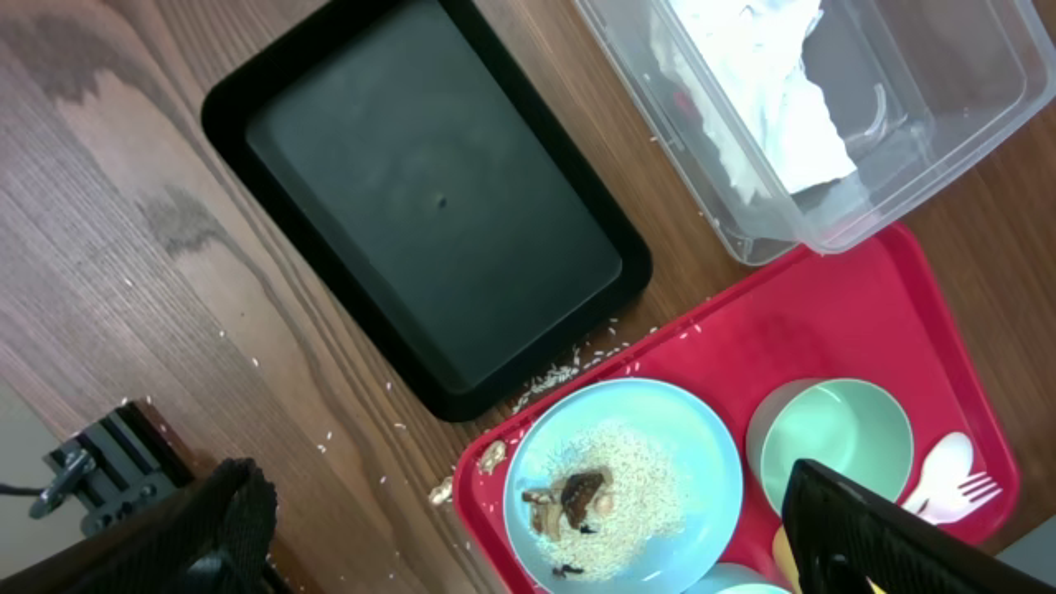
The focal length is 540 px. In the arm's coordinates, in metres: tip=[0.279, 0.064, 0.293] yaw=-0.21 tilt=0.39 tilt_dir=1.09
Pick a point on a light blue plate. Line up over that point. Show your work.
Light blue plate: at (644, 403)
Where the gripper would land: (483, 309)
Error right in the image ≈ 0.124 m
Error up in the image ≈ -0.073 m
Image right, in the arm's axes = (cos(yaw), sin(yaw)) = (cos(-0.21), sin(-0.21)) = (0.978, -0.208)
Image up, in the arm's axes = (-sin(yaw), cos(yaw)) = (0.208, 0.978)
Move = error right × image right + error up × image up = 0.124 × (0.978, -0.208) + (-0.073) × (0.208, 0.978) = (0.106, -0.097) m
Goal = tip + move = (0.279, 0.064) + (0.106, -0.097) = (0.385, -0.033) m
Length of the move = √(0.106² + (-0.097)²) = 0.144 m
Lined up already (within 0.02 m)? 0.144 ≥ 0.02, so no
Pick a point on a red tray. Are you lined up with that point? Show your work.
Red tray: at (834, 315)
Where the gripper would land: (483, 309)
Error right in the image ≈ 0.283 m
Error up in the image ≈ -0.005 m
Image right, in the arm's axes = (cos(yaw), sin(yaw)) = (cos(-0.21), sin(-0.21)) = (0.978, -0.208)
Image up, in the arm's axes = (-sin(yaw), cos(yaw)) = (0.208, 0.978)
Move = error right × image right + error up × image up = 0.283 × (0.978, -0.208) + (-0.005) × (0.208, 0.978) = (0.276, -0.064) m
Goal = tip + move = (0.279, 0.064) + (0.276, -0.064) = (0.555, 0.000) m
Length of the move = √(0.276² + (-0.064)²) = 0.283 m
Lined up (within 0.02 m)? 0.283 ≥ 0.02, so no
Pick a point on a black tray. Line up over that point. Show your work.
Black tray: at (390, 139)
Where the gripper would land: (483, 309)
Error right in the image ≈ -0.068 m
Error up in the image ≈ 0.124 m
Image right, in the arm's axes = (cos(yaw), sin(yaw)) = (cos(-0.21), sin(-0.21)) = (0.978, -0.208)
Image up, in the arm's axes = (-sin(yaw), cos(yaw)) = (0.208, 0.978)
Move = error right × image right + error up × image up = -0.068 × (0.978, -0.208) + 0.124 × (0.208, 0.978) = (-0.041, 0.135) m
Goal = tip + move = (0.279, 0.064) + (-0.041, 0.135) = (0.238, 0.199) m
Length of the move = √((-0.041)² + 0.135²) = 0.141 m
Lined up already (within 0.02 m)? 0.141 ≥ 0.02, so no
